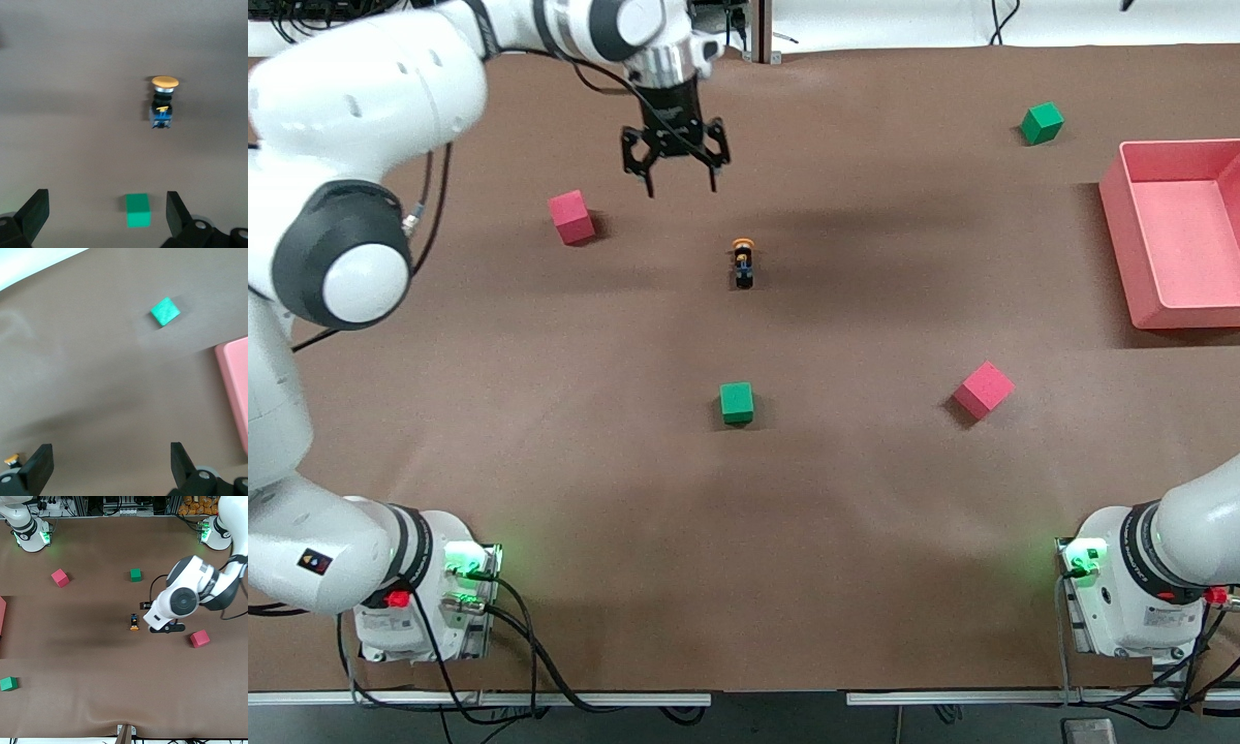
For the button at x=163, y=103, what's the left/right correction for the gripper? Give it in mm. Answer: 76 mm to the right
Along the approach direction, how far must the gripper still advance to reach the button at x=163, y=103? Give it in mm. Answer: 153 mm
